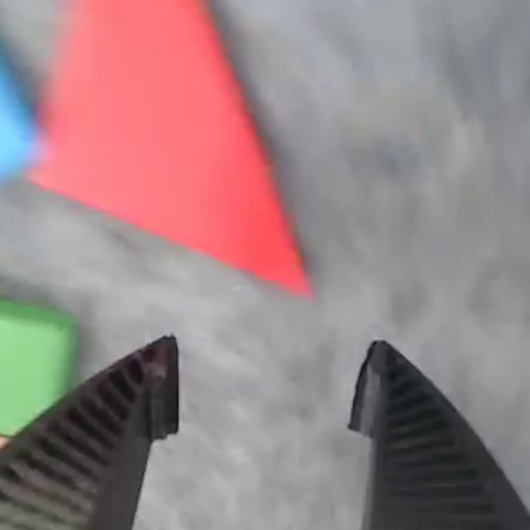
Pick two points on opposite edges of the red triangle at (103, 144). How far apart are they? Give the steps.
True span ≈ 5.2 cm
Edge pixels: (29, 172), (239, 94)
Span in the image = √((239 − 29)² + (172 − 94)²) = 224 px
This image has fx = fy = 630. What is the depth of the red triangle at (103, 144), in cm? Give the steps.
Distance = focal length × true span ÷ span in the image = 630 × 5.2 ÷ 224 = 14.6 cm
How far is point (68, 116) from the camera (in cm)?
14.3
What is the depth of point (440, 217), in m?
0.156
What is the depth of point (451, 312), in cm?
16.3
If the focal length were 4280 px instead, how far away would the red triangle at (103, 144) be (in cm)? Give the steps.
Distance = focal length × true span ÷ span in the image = 4280 × 5.2 ÷ 224 = 99.4 cm
